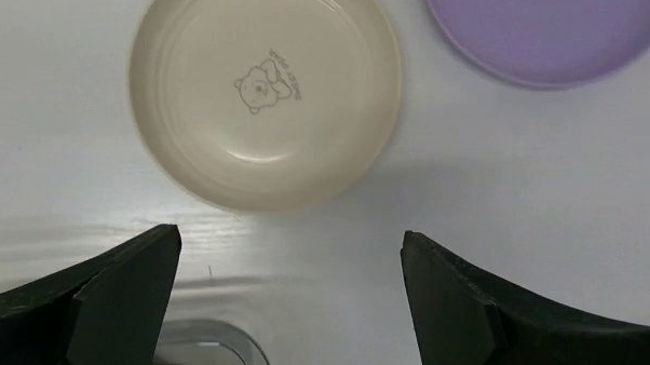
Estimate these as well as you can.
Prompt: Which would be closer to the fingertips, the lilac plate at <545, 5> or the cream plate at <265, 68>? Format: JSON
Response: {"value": "cream plate"}

